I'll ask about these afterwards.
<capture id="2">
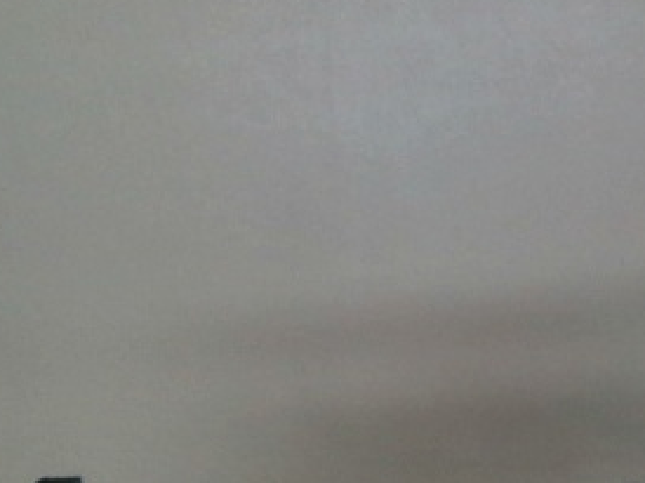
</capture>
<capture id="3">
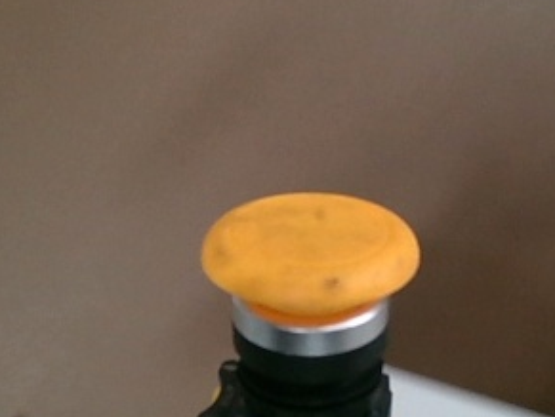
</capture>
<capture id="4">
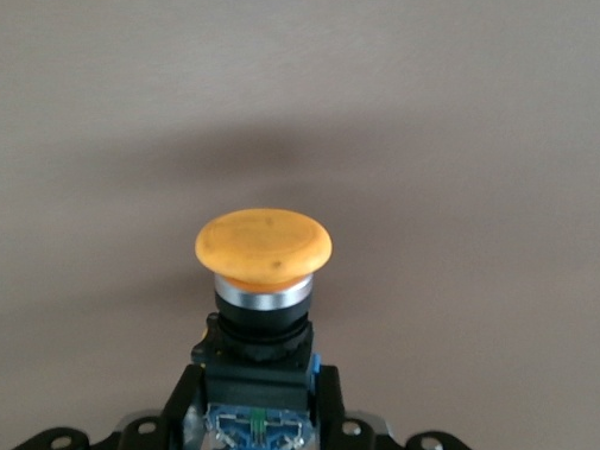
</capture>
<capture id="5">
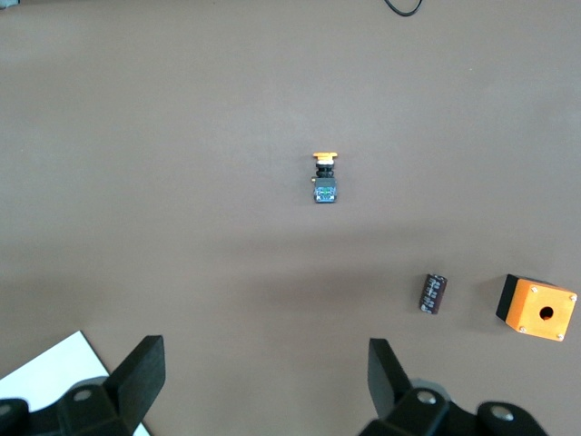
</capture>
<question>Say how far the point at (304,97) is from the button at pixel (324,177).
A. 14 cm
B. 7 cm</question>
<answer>A</answer>
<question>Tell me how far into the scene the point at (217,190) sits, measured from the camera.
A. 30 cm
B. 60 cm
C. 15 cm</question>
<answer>B</answer>
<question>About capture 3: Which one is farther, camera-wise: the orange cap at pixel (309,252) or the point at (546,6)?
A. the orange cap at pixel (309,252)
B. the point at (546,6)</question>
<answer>B</answer>
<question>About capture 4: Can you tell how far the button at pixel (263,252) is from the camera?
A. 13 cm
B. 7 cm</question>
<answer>A</answer>
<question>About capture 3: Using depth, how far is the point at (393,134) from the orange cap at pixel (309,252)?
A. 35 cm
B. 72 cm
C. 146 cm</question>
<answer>A</answer>
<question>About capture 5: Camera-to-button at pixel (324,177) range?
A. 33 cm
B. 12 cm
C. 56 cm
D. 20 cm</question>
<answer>C</answer>
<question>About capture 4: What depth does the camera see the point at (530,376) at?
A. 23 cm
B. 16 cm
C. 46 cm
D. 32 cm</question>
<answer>D</answer>
